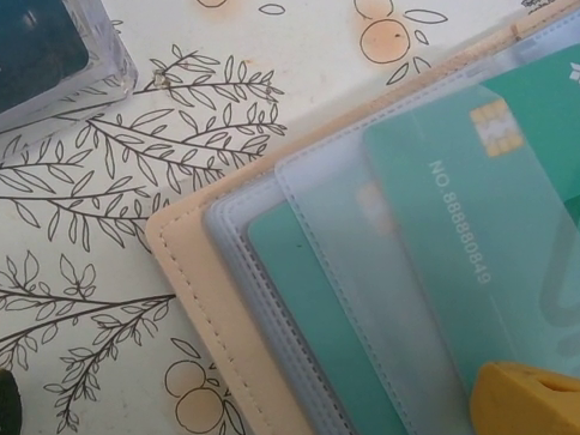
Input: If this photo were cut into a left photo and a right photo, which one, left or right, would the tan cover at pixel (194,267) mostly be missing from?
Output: right
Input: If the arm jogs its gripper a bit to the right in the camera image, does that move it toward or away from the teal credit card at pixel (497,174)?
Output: toward
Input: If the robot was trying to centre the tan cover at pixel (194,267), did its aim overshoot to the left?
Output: no
